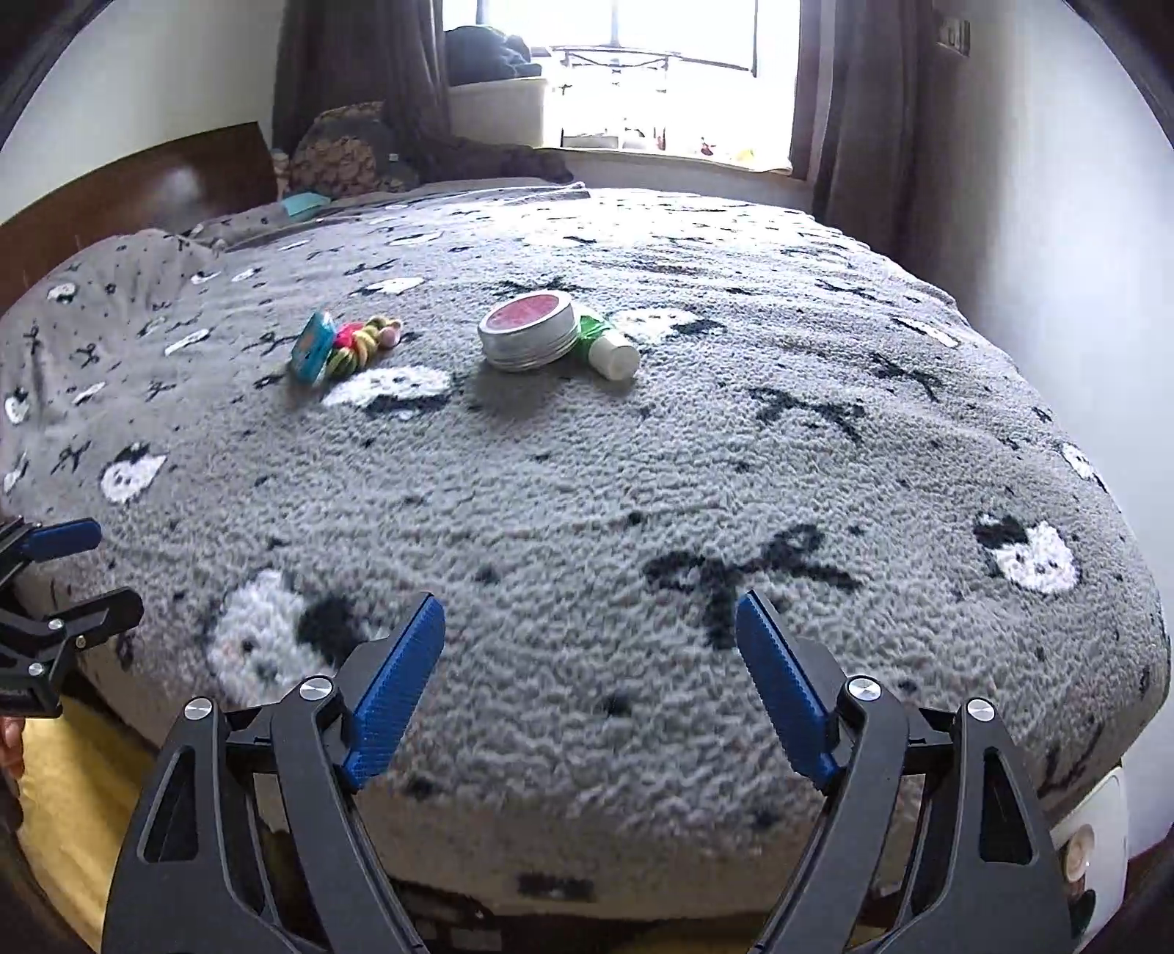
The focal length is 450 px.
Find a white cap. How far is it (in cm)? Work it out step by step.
Location: (613, 356)
Opposite edges: (596, 339), (633, 374)
Size in the image = sqrt((633 - 596)^2 + (374 - 339)^2) = 51 px
True size: about 3.2 cm
Distance from the camera = focal length * true size / size in the image = 450 * 3.2 / 51 = 28.2 cm
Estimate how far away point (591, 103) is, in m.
1.552
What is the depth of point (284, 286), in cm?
51.0
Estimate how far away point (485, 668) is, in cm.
13.9
